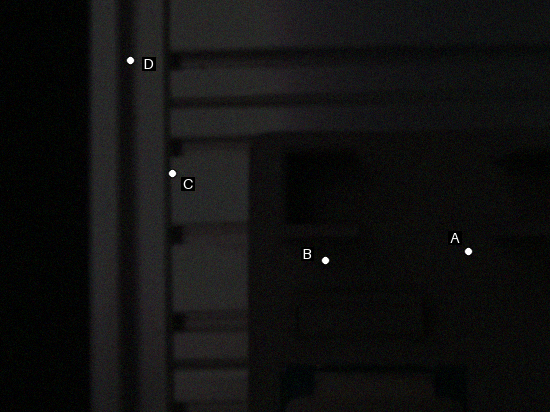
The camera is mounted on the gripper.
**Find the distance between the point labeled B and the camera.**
Around 11.2 in.

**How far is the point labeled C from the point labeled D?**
Around 2.2 in.

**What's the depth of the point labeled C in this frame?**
Around 11.8 in.

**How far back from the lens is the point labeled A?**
Around 11.0 in.

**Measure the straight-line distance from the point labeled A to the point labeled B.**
Around 2.5 in.

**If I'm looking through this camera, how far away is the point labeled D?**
Around 12.0 in.

